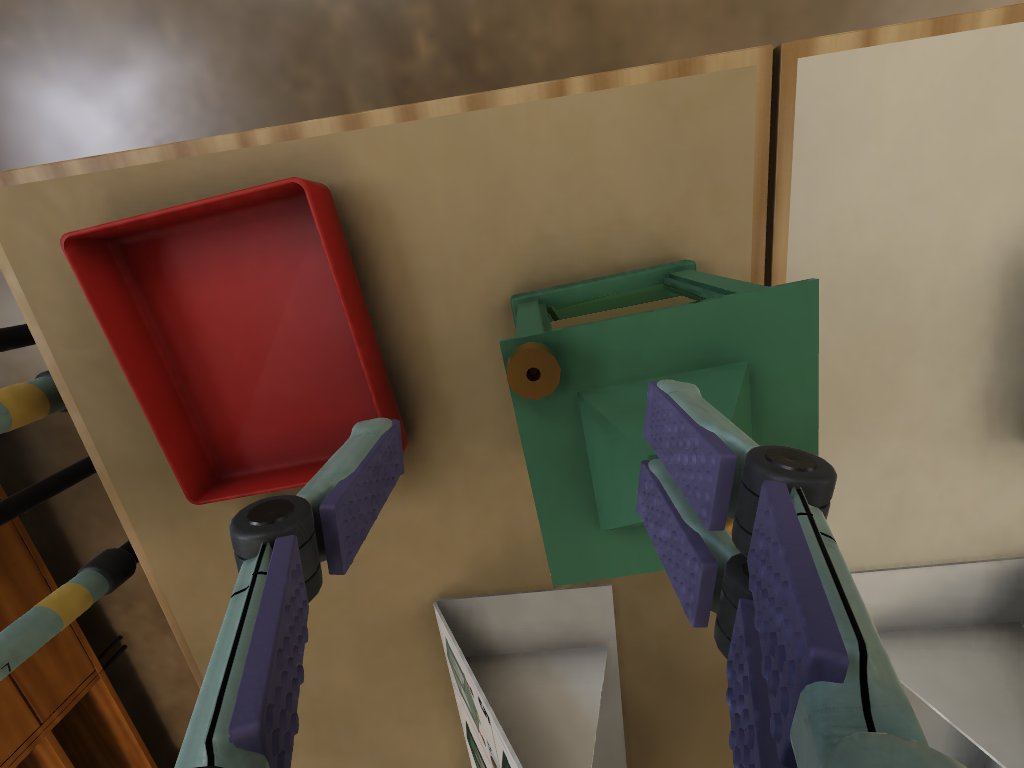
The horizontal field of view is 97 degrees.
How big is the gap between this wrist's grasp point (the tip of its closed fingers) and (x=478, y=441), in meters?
0.308

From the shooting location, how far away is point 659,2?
1.016 meters

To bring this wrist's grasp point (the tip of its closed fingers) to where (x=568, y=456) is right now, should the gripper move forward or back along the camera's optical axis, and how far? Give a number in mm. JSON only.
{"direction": "forward", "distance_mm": 110}

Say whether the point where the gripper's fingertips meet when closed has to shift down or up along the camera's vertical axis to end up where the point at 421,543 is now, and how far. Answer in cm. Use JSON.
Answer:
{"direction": "down", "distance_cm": 14.2}

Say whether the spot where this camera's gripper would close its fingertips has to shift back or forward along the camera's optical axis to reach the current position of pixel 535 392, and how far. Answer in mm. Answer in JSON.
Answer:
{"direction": "forward", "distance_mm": 81}

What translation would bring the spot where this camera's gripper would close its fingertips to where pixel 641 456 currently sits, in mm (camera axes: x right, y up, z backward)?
(57, -9, -80)

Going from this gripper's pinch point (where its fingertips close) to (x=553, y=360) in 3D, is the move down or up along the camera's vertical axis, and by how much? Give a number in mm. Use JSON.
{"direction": "up", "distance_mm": 35}

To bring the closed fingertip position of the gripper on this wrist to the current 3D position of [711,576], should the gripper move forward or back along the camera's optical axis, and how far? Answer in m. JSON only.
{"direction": "back", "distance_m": 0.030}

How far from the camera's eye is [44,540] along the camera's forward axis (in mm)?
1528

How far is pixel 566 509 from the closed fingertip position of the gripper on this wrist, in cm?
13.2

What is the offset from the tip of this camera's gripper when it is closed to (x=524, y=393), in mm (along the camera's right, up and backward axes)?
(3, 20, -81)

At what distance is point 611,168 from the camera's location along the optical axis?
0.355 m

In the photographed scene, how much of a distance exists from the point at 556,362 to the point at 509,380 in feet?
0.075

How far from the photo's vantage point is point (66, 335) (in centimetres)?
41.0

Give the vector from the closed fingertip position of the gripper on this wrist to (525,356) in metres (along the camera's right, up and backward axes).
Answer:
(0.003, 0.037, -0.075)

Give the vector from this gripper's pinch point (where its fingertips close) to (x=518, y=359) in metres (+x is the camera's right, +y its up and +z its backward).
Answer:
(0.000, 0.035, -0.076)

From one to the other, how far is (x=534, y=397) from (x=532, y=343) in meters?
0.025

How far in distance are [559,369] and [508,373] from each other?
23 millimetres

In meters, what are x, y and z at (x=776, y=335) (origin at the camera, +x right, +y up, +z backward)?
(0.126, 0.023, -0.216)

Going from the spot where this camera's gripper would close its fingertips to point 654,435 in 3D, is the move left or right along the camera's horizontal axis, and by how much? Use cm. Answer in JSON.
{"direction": "right", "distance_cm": 3.8}
